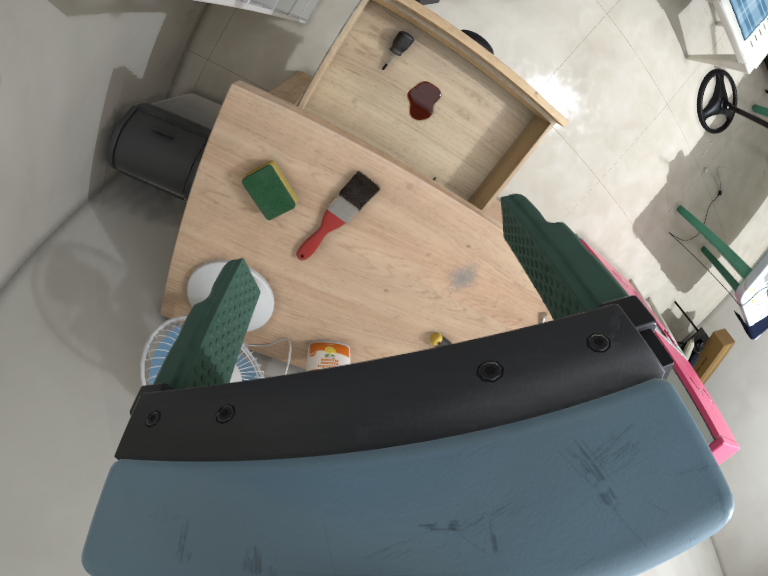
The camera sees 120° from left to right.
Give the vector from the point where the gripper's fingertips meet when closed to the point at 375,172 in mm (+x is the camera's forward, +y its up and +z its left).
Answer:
(488, 191, 10)

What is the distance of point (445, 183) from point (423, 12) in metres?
0.41

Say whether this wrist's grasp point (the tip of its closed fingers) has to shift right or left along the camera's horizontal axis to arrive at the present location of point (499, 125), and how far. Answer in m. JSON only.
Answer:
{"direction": "right", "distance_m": 0.266}

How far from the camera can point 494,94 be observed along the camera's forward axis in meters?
0.70

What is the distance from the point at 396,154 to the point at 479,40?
1.022 feet

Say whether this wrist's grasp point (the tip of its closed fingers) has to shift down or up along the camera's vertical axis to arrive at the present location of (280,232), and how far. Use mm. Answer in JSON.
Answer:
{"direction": "up", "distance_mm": 92}

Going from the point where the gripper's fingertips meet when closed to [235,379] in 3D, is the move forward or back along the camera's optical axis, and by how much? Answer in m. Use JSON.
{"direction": "forward", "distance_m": 0.423}

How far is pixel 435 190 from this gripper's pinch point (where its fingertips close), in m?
0.56

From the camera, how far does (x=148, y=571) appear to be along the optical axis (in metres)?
0.04

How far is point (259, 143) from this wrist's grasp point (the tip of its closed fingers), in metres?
0.54

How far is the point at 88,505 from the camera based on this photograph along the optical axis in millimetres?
421

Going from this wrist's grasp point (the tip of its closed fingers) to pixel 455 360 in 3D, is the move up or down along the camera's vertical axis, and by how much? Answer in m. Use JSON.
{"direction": "down", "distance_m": 0.030}

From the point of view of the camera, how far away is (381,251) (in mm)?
749

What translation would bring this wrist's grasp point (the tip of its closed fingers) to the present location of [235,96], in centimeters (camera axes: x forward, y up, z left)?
(37.3, 30.5, 24.5)

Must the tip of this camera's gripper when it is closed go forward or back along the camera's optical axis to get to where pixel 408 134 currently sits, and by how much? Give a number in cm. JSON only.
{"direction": "forward", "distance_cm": 59.8}

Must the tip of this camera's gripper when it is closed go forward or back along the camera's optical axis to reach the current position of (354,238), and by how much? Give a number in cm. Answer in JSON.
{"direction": "forward", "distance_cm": 57.3}

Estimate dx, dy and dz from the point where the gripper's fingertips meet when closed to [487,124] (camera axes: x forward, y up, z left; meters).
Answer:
(0.590, 0.348, -0.237)

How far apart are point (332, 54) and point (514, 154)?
0.45m

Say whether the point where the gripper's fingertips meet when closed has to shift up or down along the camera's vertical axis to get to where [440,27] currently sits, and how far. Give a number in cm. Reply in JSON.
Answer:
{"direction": "up", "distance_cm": 43.7}

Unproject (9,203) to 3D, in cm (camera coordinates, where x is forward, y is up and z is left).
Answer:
(48.4, 18.5, 82.1)
